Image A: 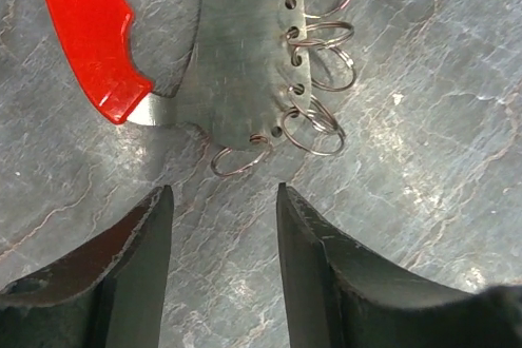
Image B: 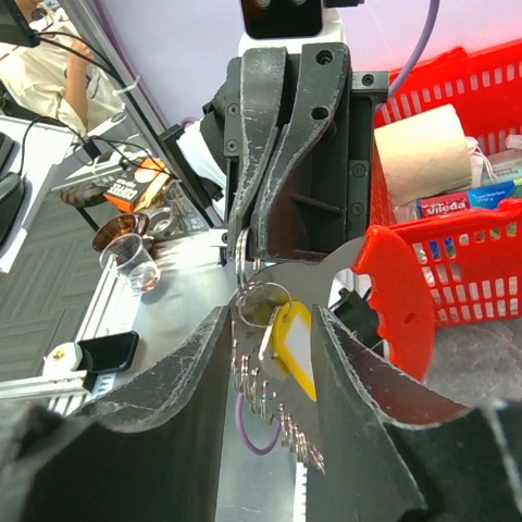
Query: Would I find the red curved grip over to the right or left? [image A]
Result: Left.
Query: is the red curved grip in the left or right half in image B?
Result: Right.
